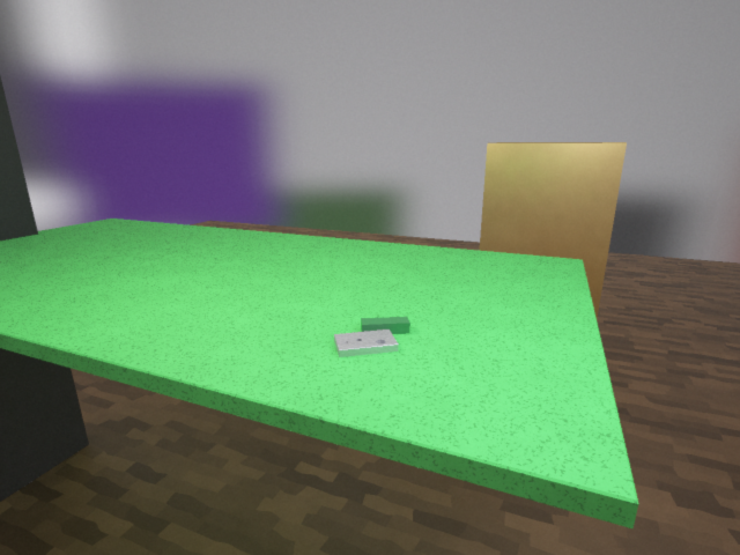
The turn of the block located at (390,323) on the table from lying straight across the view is 5°.
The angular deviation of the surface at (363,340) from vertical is 89°.
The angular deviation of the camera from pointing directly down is 73°.
